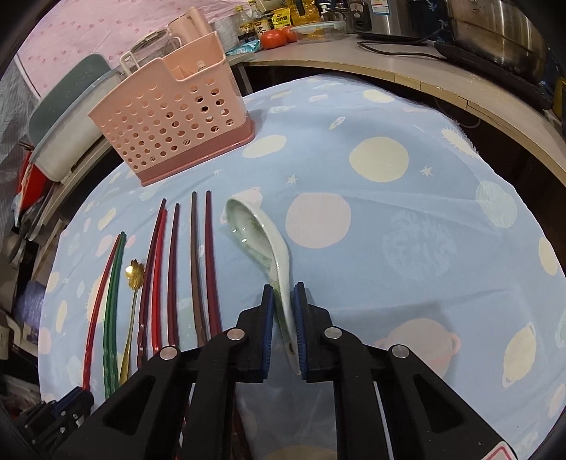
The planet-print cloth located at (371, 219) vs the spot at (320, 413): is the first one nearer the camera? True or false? False.
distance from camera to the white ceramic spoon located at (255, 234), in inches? Approx. 6.1 inches.
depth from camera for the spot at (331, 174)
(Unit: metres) Approx. 0.172 metres.
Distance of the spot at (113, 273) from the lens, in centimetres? Approx. 18.0 centimetres.
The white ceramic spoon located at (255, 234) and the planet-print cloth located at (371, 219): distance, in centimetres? Approx. 8.2 centimetres.
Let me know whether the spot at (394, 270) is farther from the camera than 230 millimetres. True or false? False.
